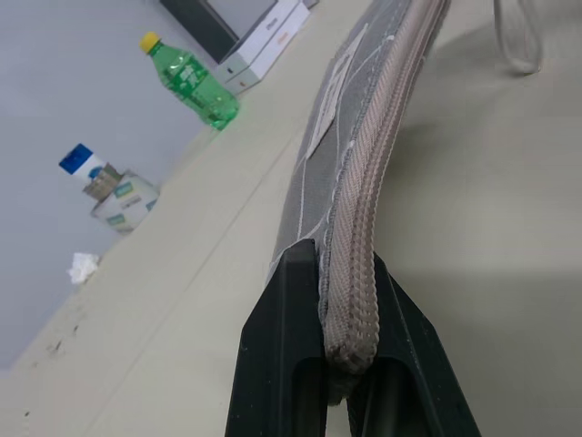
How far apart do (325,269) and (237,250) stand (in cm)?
21.1

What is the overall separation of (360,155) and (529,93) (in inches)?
5.33

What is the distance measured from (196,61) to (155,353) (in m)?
0.40

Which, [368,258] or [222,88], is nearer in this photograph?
[368,258]

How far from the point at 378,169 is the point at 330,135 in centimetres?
7.5

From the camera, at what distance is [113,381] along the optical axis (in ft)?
0.92

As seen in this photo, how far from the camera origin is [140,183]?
55.0cm

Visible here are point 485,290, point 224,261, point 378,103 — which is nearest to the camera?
point 378,103

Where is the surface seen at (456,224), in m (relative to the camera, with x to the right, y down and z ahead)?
(0.066, 0.002, 0.142)

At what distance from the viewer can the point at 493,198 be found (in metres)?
0.14

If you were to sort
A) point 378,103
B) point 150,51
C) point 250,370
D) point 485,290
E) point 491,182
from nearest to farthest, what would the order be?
point 250,370 < point 378,103 < point 485,290 < point 491,182 < point 150,51

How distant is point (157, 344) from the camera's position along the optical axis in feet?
0.88

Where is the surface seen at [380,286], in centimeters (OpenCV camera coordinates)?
(1.7, 1.2, 6.7)

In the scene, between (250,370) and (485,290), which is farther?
(485,290)

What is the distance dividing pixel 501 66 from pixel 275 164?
19.0 cm

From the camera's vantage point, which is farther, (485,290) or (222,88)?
(222,88)

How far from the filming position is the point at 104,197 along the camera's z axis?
0.53 m

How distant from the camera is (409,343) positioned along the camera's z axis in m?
0.06

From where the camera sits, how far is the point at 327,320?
0.06 m

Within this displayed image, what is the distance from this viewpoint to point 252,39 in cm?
55.7

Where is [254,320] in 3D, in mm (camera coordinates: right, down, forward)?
(-7, 19, 66)

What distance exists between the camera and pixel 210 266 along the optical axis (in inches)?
11.37
